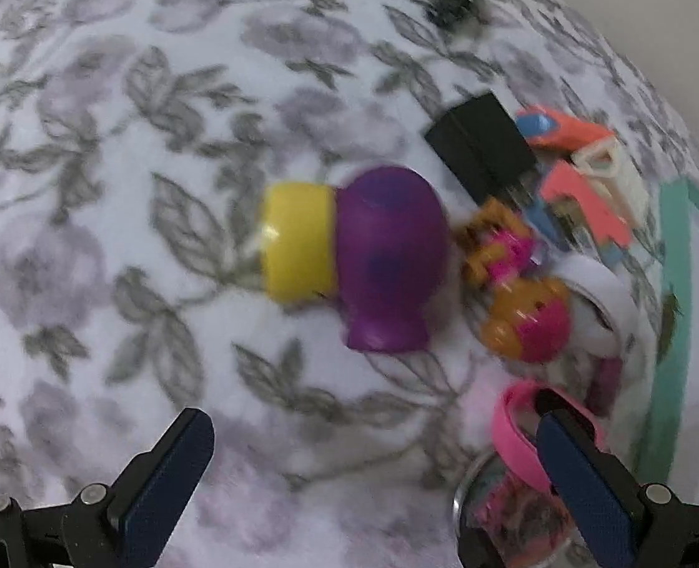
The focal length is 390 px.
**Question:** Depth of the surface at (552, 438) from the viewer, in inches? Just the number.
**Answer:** 3.6

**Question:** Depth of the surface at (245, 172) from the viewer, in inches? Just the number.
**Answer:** 6.6

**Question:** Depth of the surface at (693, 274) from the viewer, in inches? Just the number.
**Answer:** 9.2

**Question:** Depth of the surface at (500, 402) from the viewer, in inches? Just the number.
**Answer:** 5.8

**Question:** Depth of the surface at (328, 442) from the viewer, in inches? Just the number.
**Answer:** 5.8

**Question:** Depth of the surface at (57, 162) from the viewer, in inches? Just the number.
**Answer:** 5.7

